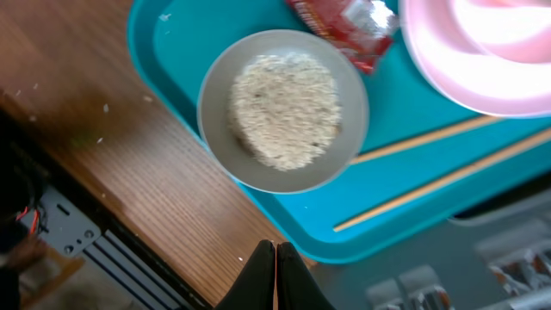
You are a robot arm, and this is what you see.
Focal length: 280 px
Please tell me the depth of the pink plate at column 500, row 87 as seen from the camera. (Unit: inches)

I'd say 8.1 inches.

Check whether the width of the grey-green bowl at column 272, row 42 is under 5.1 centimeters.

nope

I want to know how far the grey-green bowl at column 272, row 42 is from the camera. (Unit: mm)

That's 212 millimeters.

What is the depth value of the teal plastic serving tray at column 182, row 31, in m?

About 0.226 meters from the camera.

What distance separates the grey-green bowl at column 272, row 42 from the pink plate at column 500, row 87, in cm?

~17.4 centimeters

